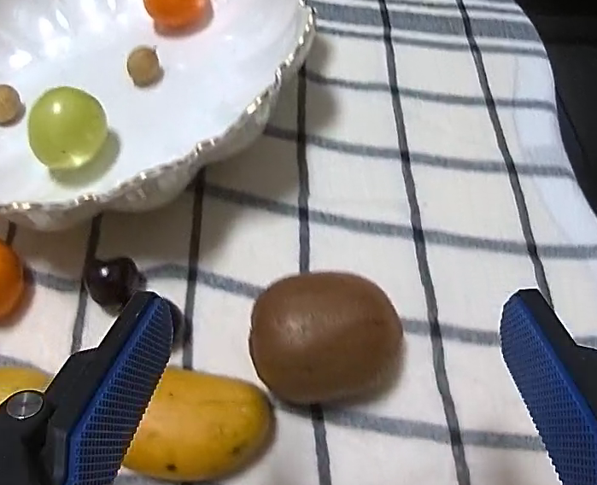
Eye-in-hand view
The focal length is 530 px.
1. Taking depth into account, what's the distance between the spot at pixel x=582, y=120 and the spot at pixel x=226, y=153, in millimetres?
578
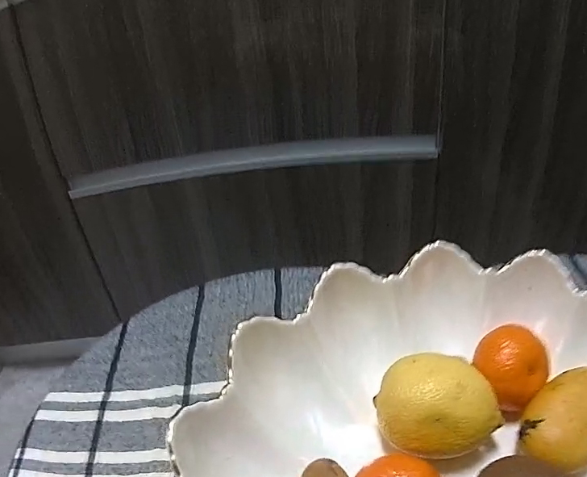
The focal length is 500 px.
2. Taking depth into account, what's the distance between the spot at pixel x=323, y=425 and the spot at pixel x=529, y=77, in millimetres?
613
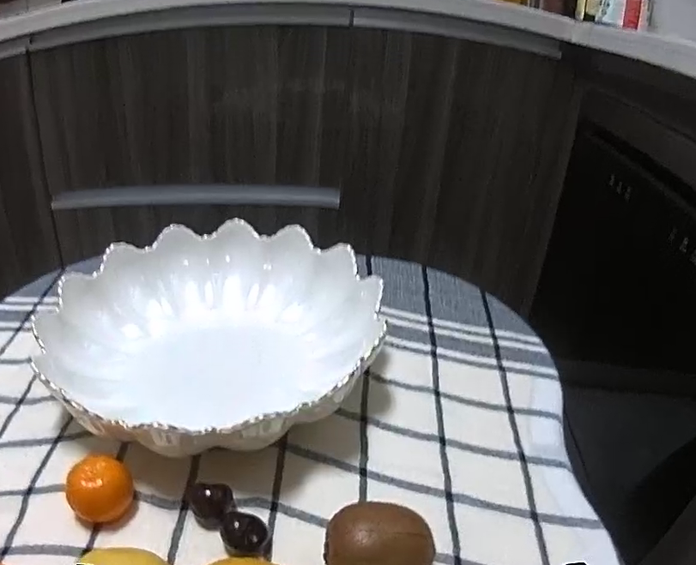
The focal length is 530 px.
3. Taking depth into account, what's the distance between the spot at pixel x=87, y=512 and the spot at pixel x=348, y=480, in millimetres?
178
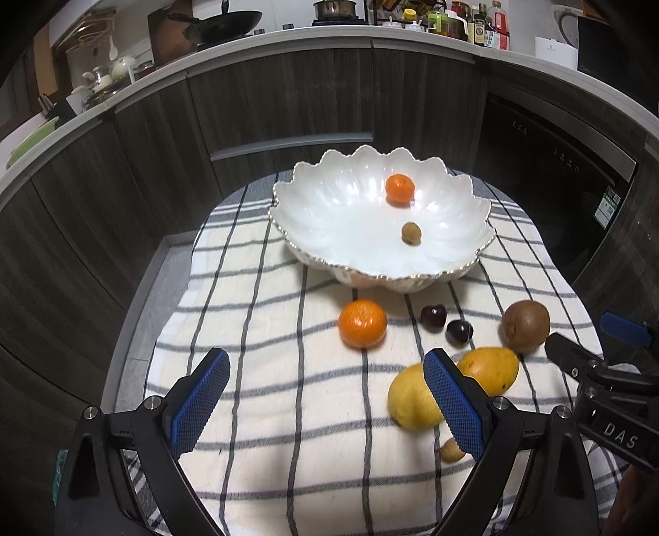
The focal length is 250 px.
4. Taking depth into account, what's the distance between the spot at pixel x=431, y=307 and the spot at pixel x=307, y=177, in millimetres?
256
